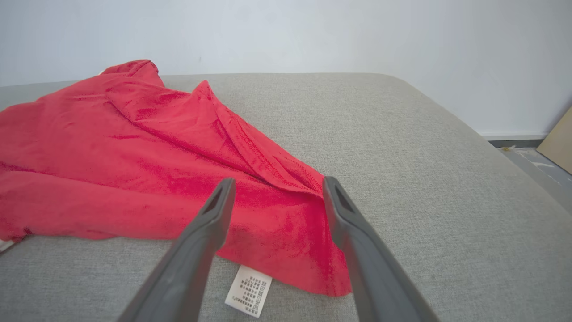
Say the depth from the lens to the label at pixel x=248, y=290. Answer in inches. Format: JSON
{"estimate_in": 6.0}
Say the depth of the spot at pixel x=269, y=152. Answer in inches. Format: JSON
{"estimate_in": 9.0}
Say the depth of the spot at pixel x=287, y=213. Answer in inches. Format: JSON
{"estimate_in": 7.5}
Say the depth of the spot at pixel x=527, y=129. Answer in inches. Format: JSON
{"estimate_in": 31.2}
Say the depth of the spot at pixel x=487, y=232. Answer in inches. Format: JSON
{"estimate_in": 7.1}
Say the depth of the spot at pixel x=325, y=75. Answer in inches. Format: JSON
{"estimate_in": 17.7}
